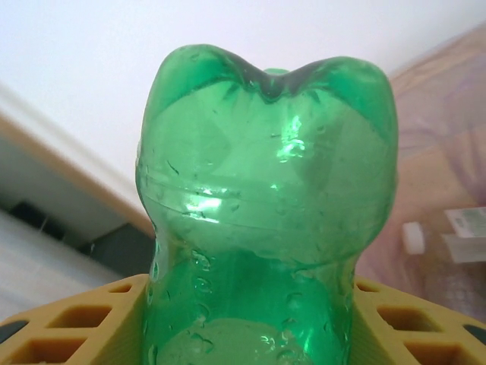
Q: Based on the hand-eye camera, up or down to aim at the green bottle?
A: up
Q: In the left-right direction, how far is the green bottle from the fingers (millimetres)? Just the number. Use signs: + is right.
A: 5
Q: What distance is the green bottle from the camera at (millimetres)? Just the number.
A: 65
